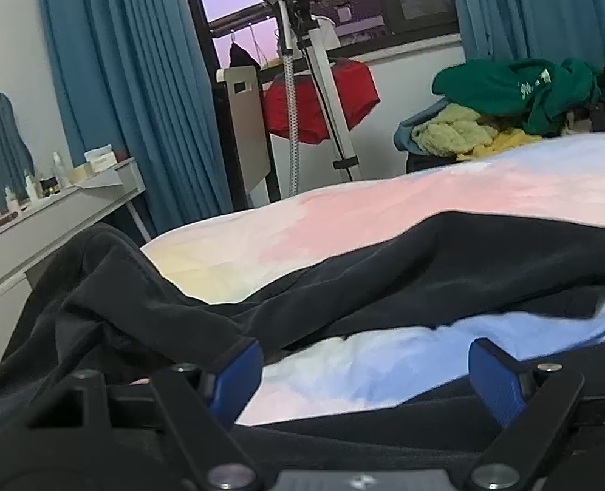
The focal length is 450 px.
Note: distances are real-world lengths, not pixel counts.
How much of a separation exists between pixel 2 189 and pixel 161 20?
3.461 ft

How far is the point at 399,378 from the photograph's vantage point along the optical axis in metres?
0.33

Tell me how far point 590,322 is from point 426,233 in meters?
0.21

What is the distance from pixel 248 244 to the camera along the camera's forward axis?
0.68 m

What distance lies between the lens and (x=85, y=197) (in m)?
1.74

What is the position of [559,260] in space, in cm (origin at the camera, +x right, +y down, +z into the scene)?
(21.3, 1.3, 33.7)

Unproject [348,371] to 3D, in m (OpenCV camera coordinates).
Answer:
(0.037, 0.106, 0.372)

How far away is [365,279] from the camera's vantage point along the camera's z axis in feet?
1.51

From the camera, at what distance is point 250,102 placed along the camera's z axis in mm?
1401

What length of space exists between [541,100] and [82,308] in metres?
1.47

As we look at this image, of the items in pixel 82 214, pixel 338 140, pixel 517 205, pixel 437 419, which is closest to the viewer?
pixel 437 419

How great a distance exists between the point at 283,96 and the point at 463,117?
2.164 feet

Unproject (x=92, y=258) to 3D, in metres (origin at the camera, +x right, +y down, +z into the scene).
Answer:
(-0.261, 0.015, 0.519)

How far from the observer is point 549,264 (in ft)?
1.12

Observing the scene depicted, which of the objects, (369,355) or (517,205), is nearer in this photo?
(369,355)

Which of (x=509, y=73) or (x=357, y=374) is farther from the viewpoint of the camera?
(x=509, y=73)

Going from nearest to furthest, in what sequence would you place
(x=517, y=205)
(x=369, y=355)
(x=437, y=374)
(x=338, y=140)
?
(x=437, y=374) < (x=369, y=355) < (x=517, y=205) < (x=338, y=140)

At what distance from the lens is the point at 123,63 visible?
198.1cm

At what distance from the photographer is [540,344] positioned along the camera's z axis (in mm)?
302

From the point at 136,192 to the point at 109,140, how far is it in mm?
375

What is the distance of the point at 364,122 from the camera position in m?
1.90

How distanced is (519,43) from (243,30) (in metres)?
1.31

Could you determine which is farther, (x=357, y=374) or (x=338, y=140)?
(x=338, y=140)
